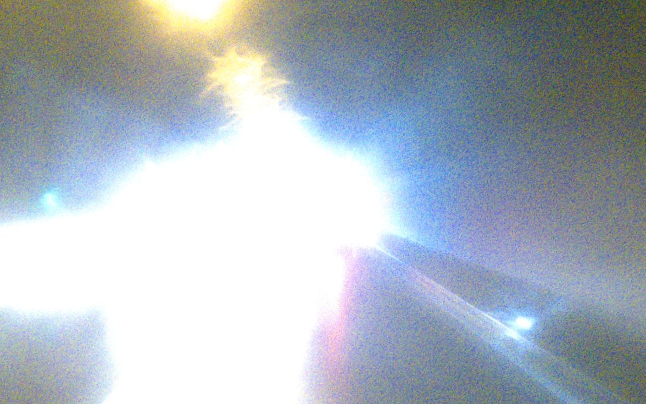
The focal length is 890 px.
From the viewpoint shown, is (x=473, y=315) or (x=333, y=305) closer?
(x=473, y=315)

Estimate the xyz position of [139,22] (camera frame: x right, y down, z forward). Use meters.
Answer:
(-3.71, -3.46, 18.01)

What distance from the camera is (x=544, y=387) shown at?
734 cm

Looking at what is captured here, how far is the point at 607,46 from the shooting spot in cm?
1103

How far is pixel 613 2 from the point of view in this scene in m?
10.6

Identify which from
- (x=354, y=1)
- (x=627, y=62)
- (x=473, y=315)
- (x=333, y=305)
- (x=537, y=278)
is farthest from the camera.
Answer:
(x=333, y=305)

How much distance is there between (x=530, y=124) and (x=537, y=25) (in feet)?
8.65

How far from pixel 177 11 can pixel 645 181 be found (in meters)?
10.5

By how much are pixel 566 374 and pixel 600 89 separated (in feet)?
16.2

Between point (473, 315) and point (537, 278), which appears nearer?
point (473, 315)

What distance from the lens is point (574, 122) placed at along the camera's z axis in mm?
12585

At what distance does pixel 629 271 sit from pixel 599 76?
2533 mm

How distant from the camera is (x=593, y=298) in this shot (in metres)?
11.4

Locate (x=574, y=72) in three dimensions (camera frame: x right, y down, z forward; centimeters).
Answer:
(355, -174, 1248)

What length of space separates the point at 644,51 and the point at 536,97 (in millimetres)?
4525

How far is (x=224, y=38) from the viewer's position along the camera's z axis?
20.3m

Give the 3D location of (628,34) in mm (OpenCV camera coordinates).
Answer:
(3543, -1851, 10240)

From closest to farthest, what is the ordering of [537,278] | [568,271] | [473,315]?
[473,315]
[568,271]
[537,278]

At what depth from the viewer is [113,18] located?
58.1 ft

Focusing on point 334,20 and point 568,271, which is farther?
point 334,20

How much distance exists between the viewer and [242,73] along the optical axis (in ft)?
84.4

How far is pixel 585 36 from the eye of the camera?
11650mm

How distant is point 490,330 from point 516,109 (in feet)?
21.9
